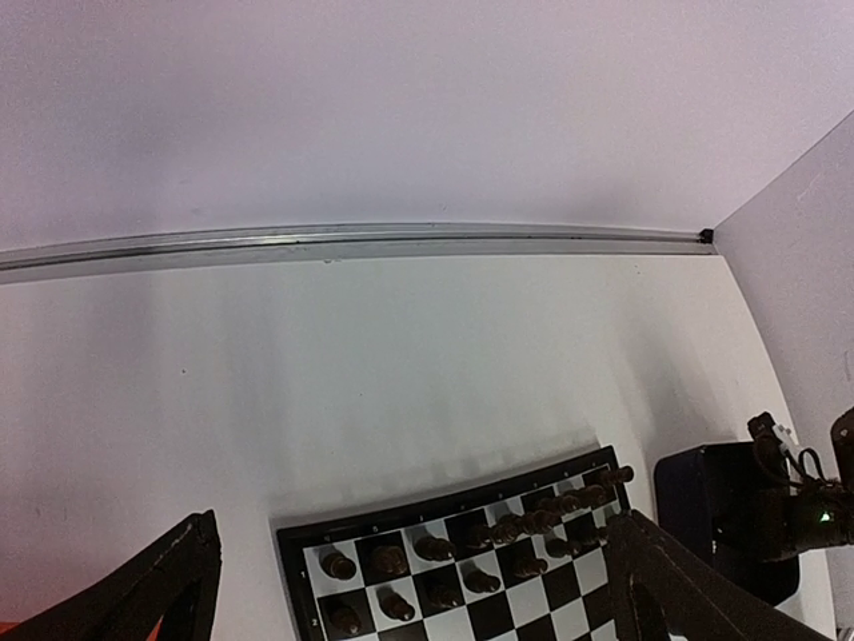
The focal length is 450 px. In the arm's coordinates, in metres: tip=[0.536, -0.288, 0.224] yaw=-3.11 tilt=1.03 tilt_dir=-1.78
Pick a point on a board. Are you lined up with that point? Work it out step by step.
Board: at (454, 562)
Where the gripper would land if lowered vertically: (297, 548)
Offset right in the picture ~ 0.104 m
Offset up in the picture ~ -0.006 m
Picture right, in the arm's axes = (cos(yaw), sin(yaw)) = (cos(-3.11), sin(-3.11)) = (-1.000, -0.032)
Picture up, in the arm's axes = (-sin(yaw), cos(yaw)) = (0.032, -1.000)
Move = offset right * picture right + offset up * picture up = 0.104 * (-1.000, -0.032) + (-0.006) * (0.032, -1.000) = (-0.104, 0.003) m
Target = tip + move = (0.536, -0.288) + (-0.104, 0.003) = (0.432, -0.285) m
Length of the move = sqrt((-0.104)**2 + 0.003**2) = 0.104 m
Lined up (within 0.02 m)? 0.104 >= 0.02, so no
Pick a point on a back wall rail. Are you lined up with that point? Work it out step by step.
Back wall rail: at (348, 241)
Where the gripper would land if lowered vertically: (297, 548)
Offset right in the picture ~ 0.019 m
Offset up in the picture ~ 0.254 m
Picture right, in the arm's axes = (cos(yaw), sin(yaw)) = (cos(-3.11), sin(-3.11)) = (-1.000, -0.032)
Picture up, in the arm's axes = (-sin(yaw), cos(yaw)) = (0.032, -1.000)
Move = offset right * picture right + offset up * picture up = 0.019 * (-1.000, -0.032) + 0.254 * (0.032, -1.000) = (-0.011, -0.255) m
Target = tip + move = (0.536, -0.288) + (-0.011, -0.255) = (0.525, -0.543) m
Length of the move = sqrt((-0.011)**2 + (-0.255)**2) = 0.255 m
Lined up (within 0.02 m)? 0.255 >= 0.02, so no
